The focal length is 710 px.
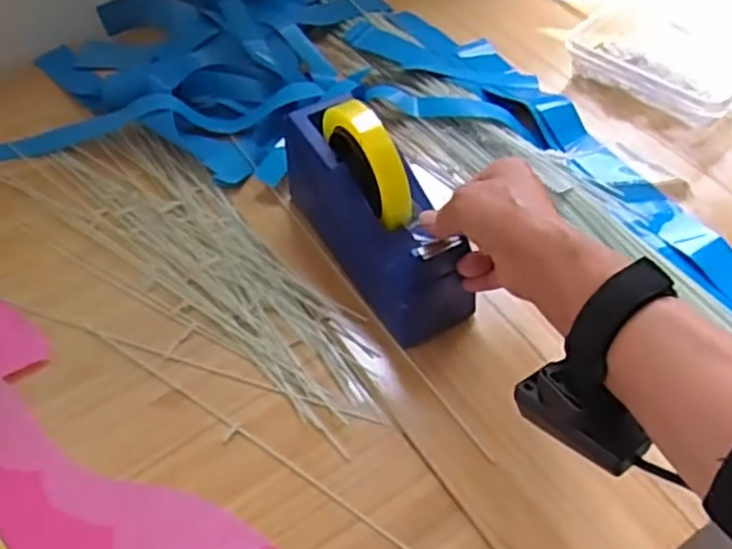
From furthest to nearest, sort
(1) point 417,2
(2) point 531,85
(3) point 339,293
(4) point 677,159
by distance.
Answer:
(1) point 417,2 → (2) point 531,85 → (4) point 677,159 → (3) point 339,293

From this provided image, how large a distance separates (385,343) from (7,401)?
11.32 inches

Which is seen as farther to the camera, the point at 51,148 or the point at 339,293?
the point at 51,148

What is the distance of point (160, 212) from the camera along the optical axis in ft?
2.123

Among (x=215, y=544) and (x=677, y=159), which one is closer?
(x=215, y=544)

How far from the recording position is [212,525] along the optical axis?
47.4 centimetres

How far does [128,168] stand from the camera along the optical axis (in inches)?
27.04

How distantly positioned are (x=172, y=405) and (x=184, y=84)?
35.3cm

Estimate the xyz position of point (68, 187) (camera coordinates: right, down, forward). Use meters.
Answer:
(-0.281, -0.082, 0.672)

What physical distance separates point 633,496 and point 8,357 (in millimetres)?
470

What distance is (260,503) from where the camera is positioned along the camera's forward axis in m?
0.480

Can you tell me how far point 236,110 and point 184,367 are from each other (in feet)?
0.968

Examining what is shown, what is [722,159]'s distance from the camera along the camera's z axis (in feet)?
2.324

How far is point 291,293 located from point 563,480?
25.7 centimetres

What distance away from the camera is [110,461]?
0.504 meters

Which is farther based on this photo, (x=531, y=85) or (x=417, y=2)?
(x=417, y=2)

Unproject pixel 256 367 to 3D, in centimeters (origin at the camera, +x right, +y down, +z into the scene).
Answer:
(-8.5, 7.2, 54.8)

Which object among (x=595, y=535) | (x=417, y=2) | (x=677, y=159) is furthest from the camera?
(x=417, y=2)

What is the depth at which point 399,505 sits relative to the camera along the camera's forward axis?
47.9 centimetres

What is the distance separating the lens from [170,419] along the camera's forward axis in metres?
0.525

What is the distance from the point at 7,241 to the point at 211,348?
228 millimetres

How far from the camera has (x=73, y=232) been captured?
0.639 m

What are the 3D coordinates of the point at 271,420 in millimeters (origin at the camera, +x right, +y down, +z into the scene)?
(-70, 107, 519)
